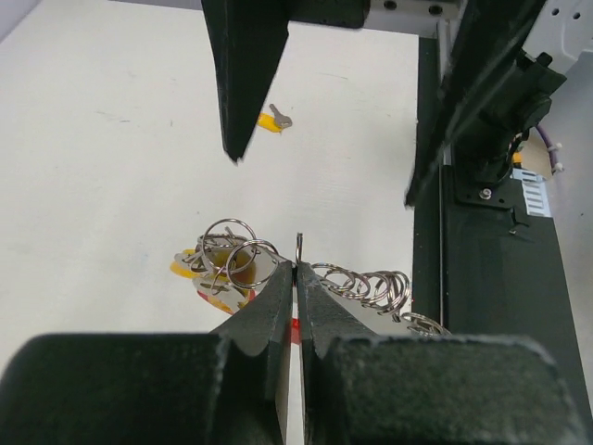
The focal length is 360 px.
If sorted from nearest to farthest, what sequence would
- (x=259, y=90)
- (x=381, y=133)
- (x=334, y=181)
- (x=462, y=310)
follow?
(x=259, y=90), (x=462, y=310), (x=334, y=181), (x=381, y=133)

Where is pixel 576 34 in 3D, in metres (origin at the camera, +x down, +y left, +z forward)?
(-0.178, -0.257, 0.332)

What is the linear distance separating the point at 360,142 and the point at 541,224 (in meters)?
0.246

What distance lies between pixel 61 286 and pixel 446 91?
1.402ft

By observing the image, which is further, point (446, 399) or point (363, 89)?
point (363, 89)

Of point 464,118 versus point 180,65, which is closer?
point 464,118

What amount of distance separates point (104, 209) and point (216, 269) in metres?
0.340

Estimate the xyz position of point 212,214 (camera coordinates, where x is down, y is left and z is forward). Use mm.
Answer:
(-17, 104, 442)

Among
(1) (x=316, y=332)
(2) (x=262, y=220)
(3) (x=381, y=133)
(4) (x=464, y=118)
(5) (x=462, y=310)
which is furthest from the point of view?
(3) (x=381, y=133)

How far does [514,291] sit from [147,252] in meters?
0.410

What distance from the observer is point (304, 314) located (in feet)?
0.306

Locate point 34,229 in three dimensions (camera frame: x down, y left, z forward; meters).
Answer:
(0.001, 0.316, 0.430)

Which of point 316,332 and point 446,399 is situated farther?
point 316,332

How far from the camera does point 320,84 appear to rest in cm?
56.2

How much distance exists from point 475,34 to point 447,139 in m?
0.033

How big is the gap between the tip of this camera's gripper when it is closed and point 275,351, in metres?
0.080

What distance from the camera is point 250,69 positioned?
0.148 meters

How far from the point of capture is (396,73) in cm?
57.8

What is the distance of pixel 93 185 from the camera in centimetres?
46.3

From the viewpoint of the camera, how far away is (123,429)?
0.029 m

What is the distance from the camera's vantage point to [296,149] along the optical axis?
49.5 cm

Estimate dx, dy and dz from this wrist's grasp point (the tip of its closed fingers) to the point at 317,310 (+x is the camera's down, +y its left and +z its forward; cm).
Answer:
(0.4, -0.7, -5.4)

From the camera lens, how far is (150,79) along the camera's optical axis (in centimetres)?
56.8

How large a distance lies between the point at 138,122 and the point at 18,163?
16.3cm

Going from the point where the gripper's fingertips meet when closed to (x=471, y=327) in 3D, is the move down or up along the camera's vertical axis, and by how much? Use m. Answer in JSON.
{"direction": "down", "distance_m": 0.085}

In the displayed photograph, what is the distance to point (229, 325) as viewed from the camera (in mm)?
85

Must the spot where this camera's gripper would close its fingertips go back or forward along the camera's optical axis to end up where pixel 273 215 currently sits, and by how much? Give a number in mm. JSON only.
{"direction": "forward", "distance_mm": 293}
